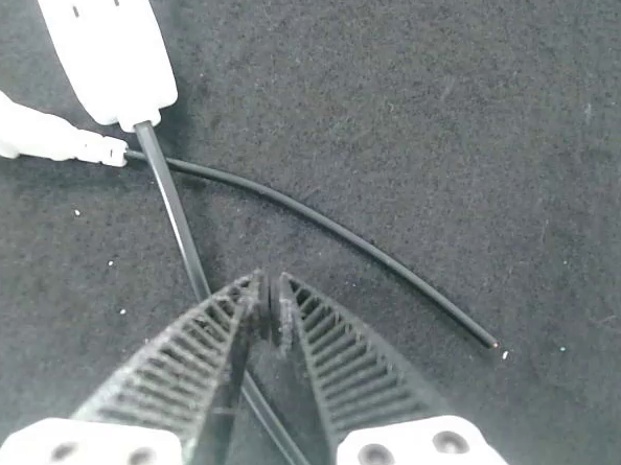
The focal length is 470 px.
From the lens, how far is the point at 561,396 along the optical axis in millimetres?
155

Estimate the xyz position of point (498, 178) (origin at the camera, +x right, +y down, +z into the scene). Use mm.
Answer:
(64, -19, 165)

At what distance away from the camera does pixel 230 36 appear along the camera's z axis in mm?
161

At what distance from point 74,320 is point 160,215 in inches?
1.55

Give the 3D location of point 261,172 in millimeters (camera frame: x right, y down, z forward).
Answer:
(-16, -20, 155)

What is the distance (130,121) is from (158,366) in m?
0.08

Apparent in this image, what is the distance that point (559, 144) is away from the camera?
6.70 inches

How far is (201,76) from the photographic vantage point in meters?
0.16

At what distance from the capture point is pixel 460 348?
15.3cm

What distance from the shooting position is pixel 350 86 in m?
0.16

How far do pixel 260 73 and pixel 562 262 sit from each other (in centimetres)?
12.0

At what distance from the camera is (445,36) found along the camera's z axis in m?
0.17

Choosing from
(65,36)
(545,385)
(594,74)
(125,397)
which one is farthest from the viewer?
(594,74)

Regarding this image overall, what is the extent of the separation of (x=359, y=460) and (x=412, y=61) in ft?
0.45

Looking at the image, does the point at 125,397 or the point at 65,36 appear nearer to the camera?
the point at 125,397

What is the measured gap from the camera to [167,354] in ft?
0.31

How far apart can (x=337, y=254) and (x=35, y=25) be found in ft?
0.41

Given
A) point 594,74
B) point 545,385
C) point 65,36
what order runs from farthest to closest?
point 594,74, point 545,385, point 65,36

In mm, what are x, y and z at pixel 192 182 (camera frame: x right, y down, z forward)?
(-38, -16, 152)

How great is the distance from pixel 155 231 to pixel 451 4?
0.436 feet

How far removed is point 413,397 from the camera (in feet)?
0.28

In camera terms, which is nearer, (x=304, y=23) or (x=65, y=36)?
(x=65, y=36)
